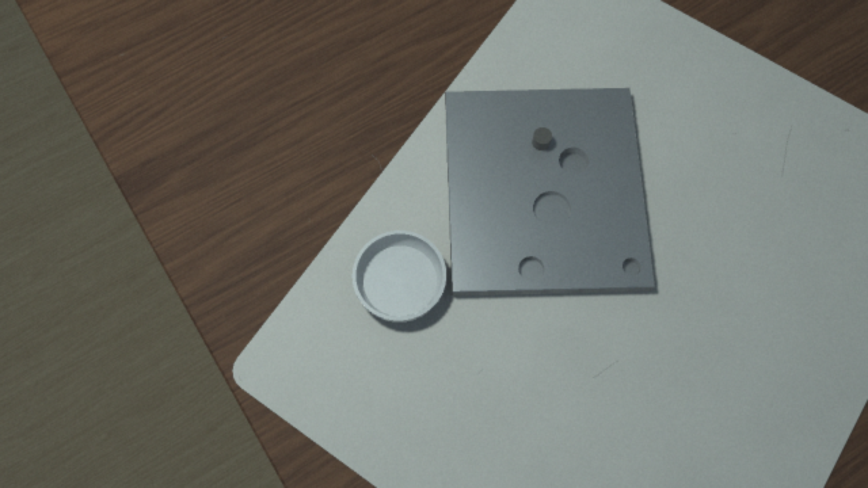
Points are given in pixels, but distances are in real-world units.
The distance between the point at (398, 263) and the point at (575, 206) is 139 millimeters.
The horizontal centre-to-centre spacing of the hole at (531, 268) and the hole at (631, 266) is 73 millimeters.
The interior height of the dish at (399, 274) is 15 millimeters.
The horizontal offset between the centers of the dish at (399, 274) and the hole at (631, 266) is 169 millimeters.
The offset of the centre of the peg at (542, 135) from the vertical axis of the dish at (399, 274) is 153 millimeters.
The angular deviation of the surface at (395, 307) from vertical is 90°.
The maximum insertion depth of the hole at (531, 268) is 6 millimeters.
